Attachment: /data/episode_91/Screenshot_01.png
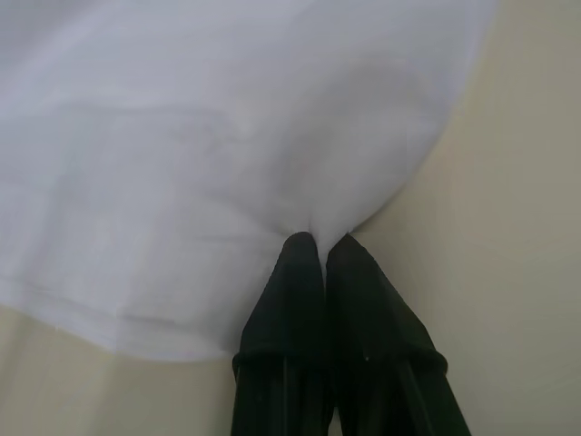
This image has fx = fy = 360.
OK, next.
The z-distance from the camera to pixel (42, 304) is 10.9 centimeters.
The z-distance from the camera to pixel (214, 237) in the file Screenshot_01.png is 10.2 centimeters.
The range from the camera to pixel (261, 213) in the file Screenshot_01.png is 9.9 centimeters.
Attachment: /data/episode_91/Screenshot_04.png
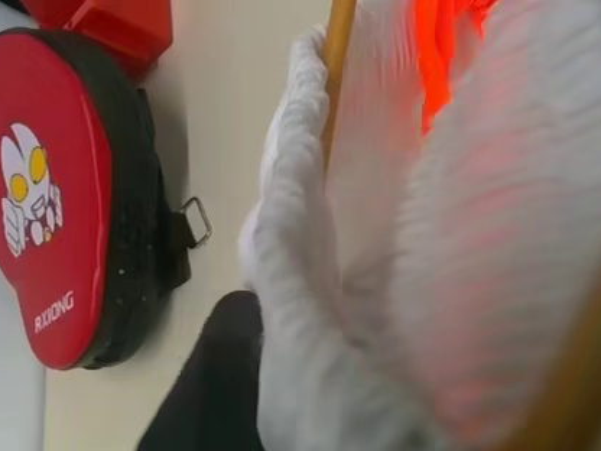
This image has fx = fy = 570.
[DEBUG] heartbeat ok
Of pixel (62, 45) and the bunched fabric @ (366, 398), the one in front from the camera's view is the bunched fabric @ (366, 398).
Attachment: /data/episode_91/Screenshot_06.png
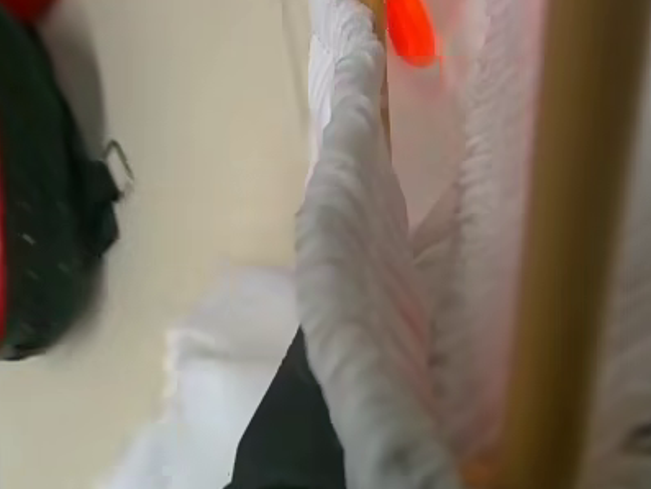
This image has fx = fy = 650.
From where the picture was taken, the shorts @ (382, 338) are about 8.4 centimeters away.
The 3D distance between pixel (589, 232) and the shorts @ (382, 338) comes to 3.9 centimeters.
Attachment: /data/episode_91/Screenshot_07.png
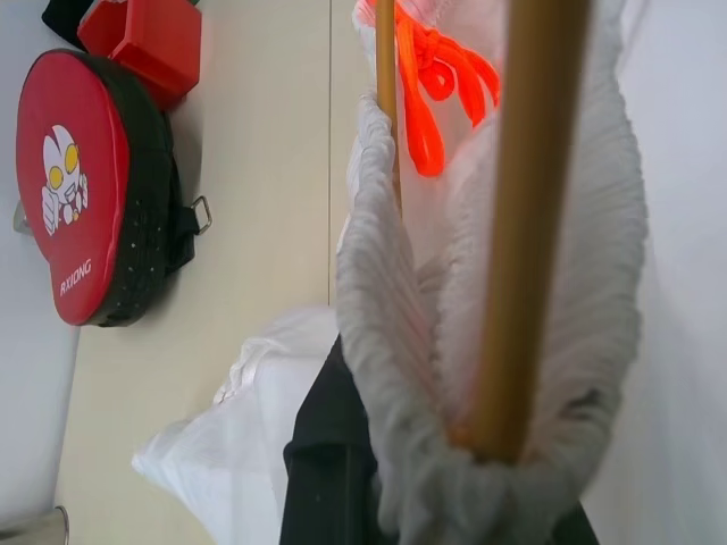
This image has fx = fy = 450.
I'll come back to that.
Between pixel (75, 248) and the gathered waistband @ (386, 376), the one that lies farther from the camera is pixel (75, 248).
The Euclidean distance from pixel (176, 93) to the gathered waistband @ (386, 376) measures 47.6 centimeters.
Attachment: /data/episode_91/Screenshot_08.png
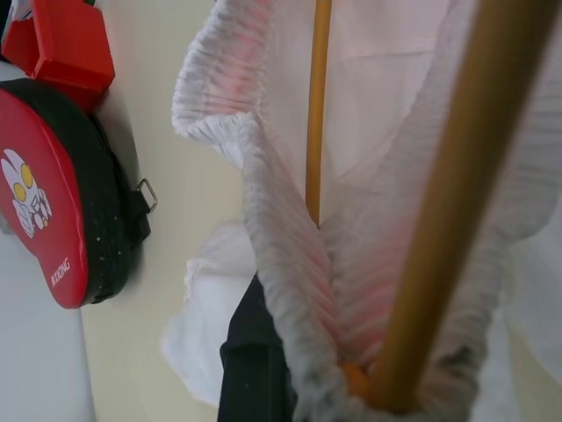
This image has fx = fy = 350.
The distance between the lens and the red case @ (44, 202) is 32.9 centimeters.
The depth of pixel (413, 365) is 7.7 centimeters.
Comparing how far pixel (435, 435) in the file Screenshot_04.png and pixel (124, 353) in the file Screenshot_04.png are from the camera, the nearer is pixel (435, 435) in the file Screenshot_04.png.
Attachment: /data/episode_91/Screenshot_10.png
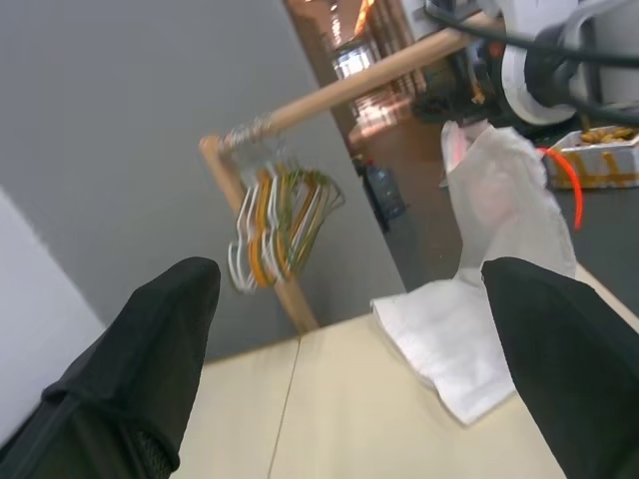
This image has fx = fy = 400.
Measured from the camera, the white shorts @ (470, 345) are 43.7 centimeters away.
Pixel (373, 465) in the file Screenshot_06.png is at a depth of 7.0 centimeters.
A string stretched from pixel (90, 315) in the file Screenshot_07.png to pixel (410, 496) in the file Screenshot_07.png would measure 37.2 centimeters.
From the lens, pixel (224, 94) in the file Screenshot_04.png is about 39.8 centimeters away.
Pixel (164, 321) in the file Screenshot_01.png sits 9.7 centimeters from the camera.
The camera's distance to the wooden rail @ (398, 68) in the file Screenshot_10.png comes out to 46.3 centimeters.
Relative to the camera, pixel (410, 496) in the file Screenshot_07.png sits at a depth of 6.7 centimeters.
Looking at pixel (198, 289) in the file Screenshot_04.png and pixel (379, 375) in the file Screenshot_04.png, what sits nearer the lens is pixel (379, 375) in the file Screenshot_04.png.
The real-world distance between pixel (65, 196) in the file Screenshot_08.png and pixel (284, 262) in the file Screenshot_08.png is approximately 29.6 centimeters.
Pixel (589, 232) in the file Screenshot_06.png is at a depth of 9.9 centimeters.
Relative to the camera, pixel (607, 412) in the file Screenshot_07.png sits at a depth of 7.6 centimeters.
